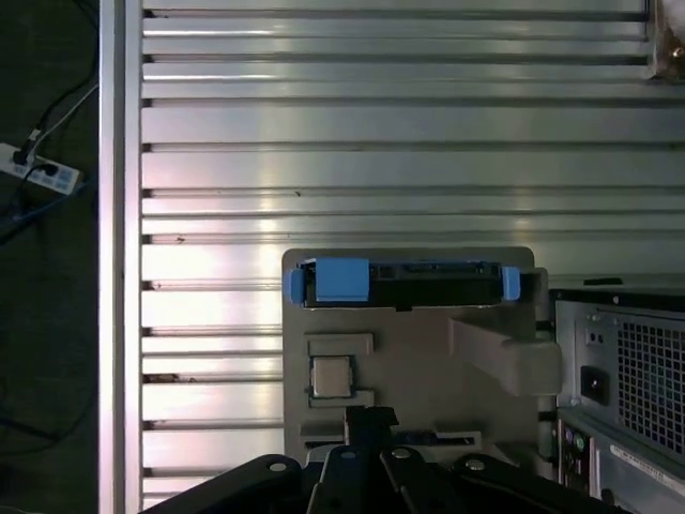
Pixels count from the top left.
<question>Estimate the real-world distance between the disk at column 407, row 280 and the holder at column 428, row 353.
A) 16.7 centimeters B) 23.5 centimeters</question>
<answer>A</answer>
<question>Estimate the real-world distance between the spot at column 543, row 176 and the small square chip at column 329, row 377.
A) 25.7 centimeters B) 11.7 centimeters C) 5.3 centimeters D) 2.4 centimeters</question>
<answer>A</answer>
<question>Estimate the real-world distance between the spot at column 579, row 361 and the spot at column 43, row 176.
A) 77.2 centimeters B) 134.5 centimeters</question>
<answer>B</answer>
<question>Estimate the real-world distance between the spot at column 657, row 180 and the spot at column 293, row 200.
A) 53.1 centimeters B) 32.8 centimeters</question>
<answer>B</answer>
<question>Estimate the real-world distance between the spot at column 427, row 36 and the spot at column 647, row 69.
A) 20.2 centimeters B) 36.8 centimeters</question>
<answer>A</answer>
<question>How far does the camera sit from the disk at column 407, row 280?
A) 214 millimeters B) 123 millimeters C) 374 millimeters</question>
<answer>A</answer>
